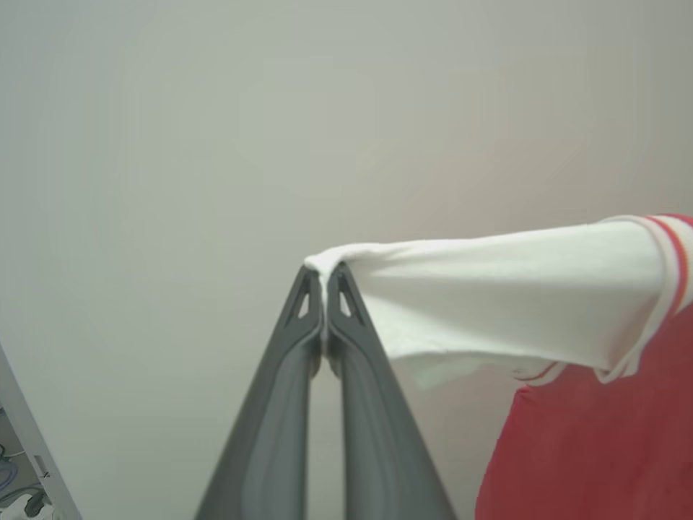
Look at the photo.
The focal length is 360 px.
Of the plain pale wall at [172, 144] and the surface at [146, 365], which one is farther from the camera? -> surface at [146, 365]
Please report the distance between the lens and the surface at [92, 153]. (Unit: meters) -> 0.296
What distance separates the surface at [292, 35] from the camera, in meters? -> 0.314
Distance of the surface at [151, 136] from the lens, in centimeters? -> 30.3
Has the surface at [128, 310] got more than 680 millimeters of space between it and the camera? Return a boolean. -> False
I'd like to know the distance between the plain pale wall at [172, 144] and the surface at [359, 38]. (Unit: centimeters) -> 20.1
